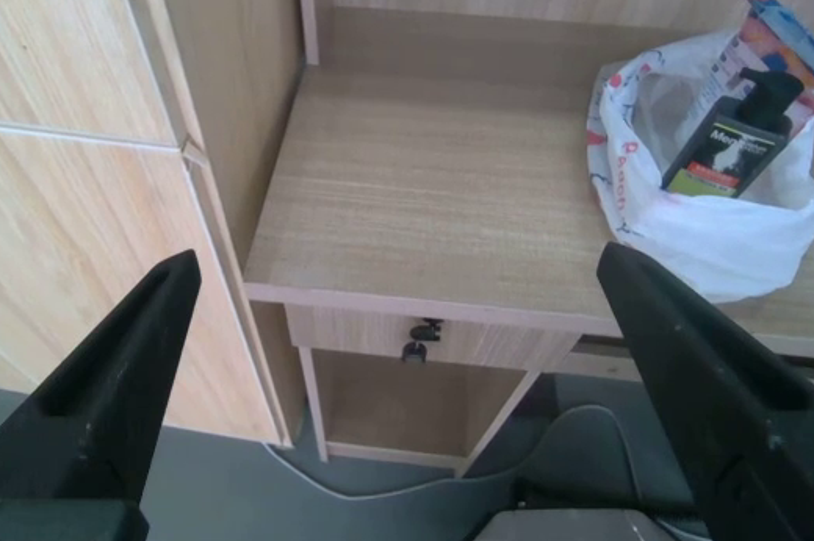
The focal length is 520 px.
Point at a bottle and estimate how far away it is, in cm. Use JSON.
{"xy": [741, 136], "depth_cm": 44.7}
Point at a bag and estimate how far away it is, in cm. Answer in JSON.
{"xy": [730, 243], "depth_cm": 40.6}
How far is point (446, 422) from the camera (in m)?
1.00
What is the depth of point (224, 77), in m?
0.43
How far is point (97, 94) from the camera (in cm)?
35.8
